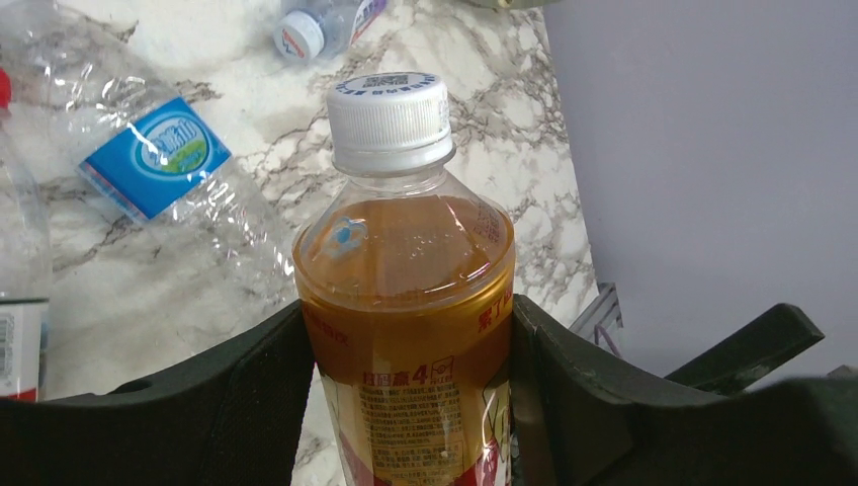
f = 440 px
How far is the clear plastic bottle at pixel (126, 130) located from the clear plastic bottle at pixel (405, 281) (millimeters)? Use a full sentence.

The 3D distance between the clear plastic bottle at pixel (126, 130) and the clear plastic bottle at pixel (405, 281) comes to 181 millimetres.

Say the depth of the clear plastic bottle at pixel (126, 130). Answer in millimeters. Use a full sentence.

The distance from the camera to the clear plastic bottle at pixel (126, 130) is 206 millimetres.

